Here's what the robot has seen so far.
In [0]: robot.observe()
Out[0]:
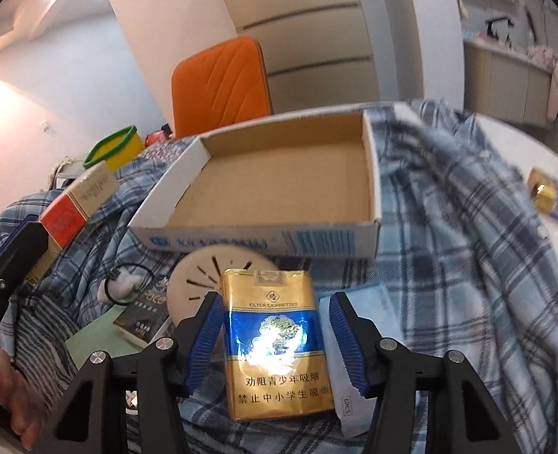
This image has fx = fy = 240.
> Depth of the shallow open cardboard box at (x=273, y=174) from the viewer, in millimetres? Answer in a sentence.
The z-distance from the camera to the shallow open cardboard box at (x=273, y=174) is 273 millimeters.
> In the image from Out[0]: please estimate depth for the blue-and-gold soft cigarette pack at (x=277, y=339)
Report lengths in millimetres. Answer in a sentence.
The distance between the lens and the blue-and-gold soft cigarette pack at (x=277, y=339) is 113 millimeters.
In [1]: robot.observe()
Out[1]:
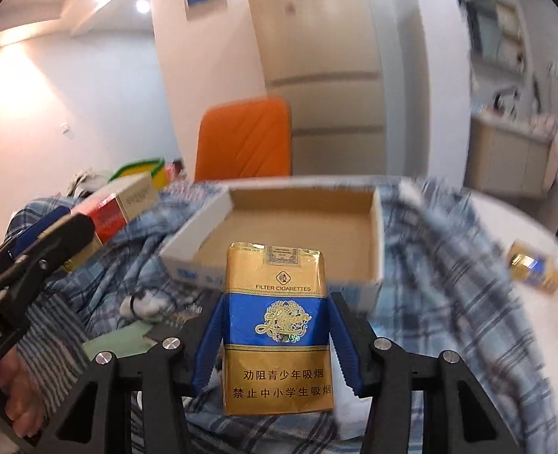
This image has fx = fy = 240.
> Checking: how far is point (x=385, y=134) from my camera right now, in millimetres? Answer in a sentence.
From where the picture was taken, point (x=385, y=134) is about 939 millimeters away.
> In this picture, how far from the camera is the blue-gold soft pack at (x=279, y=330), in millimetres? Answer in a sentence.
From the viewpoint of this photo, the blue-gold soft pack at (x=279, y=330) is 106 millimeters away.
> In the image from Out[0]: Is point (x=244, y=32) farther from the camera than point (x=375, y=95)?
no
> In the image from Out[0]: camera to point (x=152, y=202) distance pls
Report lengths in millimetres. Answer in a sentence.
Point (x=152, y=202) is at a depth of 253 millimeters.
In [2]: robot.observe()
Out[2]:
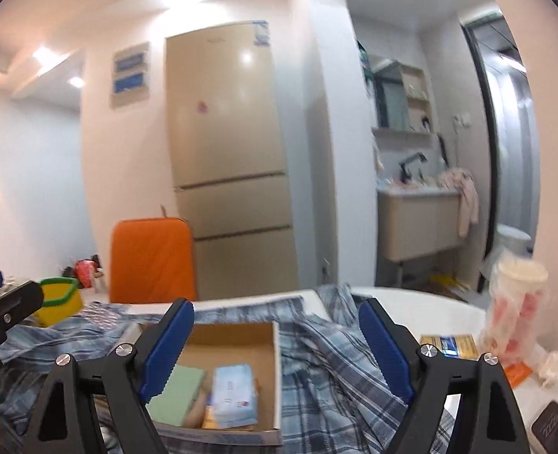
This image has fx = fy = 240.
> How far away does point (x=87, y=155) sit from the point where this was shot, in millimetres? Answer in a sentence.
Looking through the camera, point (x=87, y=155) is about 1317 millimeters away.
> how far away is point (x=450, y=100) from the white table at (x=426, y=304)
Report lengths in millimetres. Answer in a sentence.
Taking depth into account, the white table at (x=426, y=304) and point (x=450, y=100) are 1917 millimeters apart.
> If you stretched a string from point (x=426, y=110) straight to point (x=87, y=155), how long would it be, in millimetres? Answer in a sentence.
Point (x=426, y=110) and point (x=87, y=155) are 2678 millimeters apart.
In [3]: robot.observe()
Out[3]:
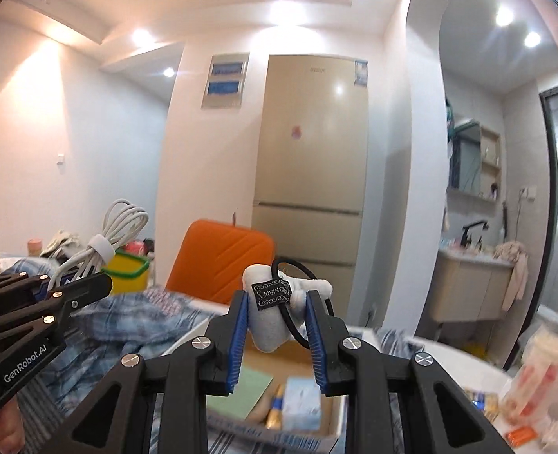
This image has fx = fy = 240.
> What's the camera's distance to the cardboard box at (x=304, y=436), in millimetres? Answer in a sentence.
The cardboard box at (x=304, y=436) appears at a camera distance of 172 millimeters.
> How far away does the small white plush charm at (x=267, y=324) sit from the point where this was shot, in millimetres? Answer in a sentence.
In this image, the depth of the small white plush charm at (x=267, y=324) is roughly 111 millimeters.
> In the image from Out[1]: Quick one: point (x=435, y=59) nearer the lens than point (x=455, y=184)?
yes
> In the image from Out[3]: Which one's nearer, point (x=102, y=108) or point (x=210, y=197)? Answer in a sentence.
Of point (x=102, y=108) and point (x=210, y=197), the camera is closer to point (x=210, y=197).
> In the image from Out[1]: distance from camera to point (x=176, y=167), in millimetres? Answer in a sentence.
The depth of point (x=176, y=167) is 2832 millimeters.
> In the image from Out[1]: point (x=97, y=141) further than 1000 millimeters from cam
yes
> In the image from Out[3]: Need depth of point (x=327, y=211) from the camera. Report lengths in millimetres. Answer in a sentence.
The distance between the lens and point (x=327, y=211) is 1086 millimeters.
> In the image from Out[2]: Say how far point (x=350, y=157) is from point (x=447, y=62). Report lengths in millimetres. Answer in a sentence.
The distance of point (x=350, y=157) from point (x=447, y=62) is about 1434 millimeters.
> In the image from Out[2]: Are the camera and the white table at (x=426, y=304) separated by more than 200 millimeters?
yes
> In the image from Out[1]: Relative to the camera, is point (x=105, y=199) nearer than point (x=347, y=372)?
no
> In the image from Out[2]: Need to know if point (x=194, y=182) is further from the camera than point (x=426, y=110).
no
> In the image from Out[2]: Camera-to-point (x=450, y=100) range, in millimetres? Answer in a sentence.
Seen from the camera, point (x=450, y=100) lies at a depth of 1391 millimeters.
